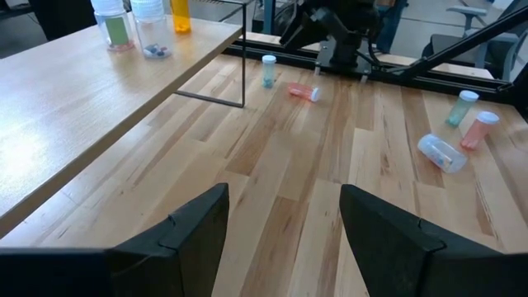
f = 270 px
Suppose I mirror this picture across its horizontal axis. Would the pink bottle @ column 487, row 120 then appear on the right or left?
Right.

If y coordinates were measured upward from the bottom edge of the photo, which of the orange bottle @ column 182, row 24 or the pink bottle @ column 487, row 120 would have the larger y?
The orange bottle.

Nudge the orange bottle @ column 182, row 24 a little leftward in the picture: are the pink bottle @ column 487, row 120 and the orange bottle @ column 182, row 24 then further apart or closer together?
Further apart.

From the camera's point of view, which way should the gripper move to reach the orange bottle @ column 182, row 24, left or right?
Left.

